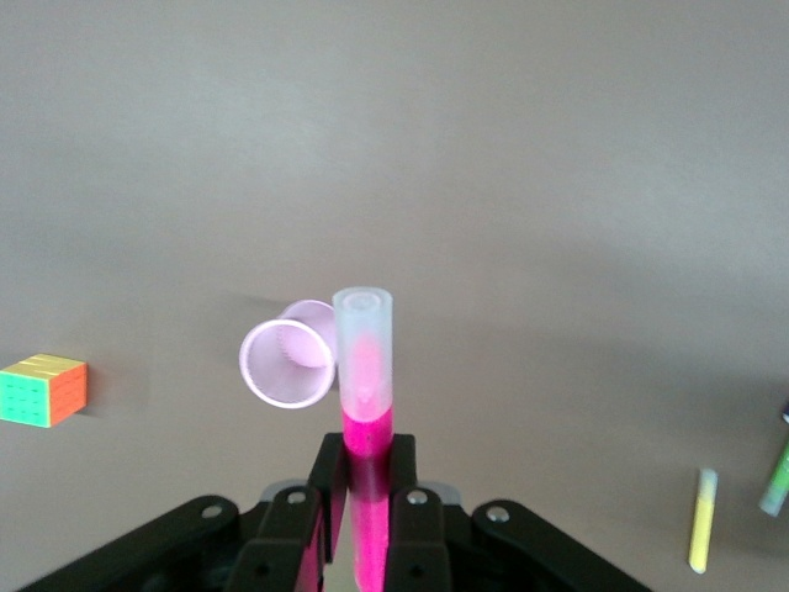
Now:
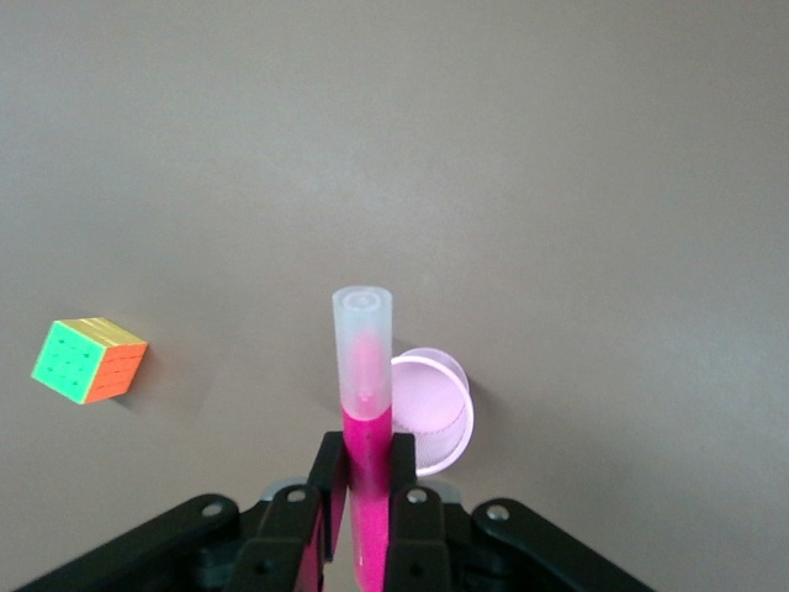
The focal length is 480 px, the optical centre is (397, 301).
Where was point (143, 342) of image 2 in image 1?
[81, 363]
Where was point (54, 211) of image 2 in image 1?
out of view
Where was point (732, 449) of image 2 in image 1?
[556, 308]
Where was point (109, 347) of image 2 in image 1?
[51, 378]
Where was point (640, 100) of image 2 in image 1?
[408, 38]
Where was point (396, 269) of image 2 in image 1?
[257, 244]
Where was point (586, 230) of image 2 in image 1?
[396, 166]
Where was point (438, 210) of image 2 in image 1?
[273, 185]
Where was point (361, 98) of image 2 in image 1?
[175, 104]
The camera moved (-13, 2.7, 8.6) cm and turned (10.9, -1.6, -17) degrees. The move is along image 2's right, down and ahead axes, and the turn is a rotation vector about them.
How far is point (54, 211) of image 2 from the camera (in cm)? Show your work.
Same point in image 1: out of view, so can't triangulate
Estimated depth ≈ 50.6 cm
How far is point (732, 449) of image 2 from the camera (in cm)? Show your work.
Same point in image 1: (556, 308)
Lens distortion: small
With the camera's turn undone = (556, 308) rotated by (-10.9, 1.6, 17) degrees = (553, 451)
Disparity in x = 553 - 732 = -179 px
Pixels from centre = 553 - 397 = 156 px
Depth = (focal length × move right - pixels from centre × move ahead) / disparity = (480 × (-13) - 156 × 8.6) / (-179) = (-6240 - 1341.6) / (-179) = -7581.6 / (-179) = 42.4 cm
